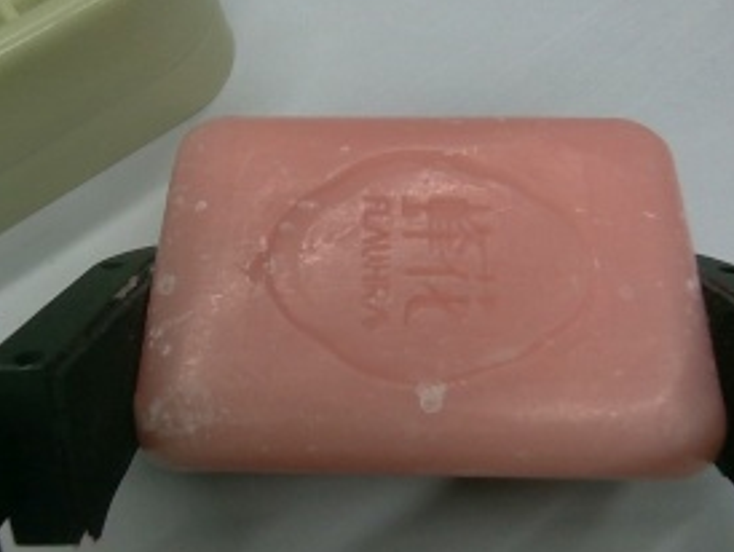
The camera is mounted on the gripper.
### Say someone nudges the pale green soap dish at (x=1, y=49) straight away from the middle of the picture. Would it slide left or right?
left

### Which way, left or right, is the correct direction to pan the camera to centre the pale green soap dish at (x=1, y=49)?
left

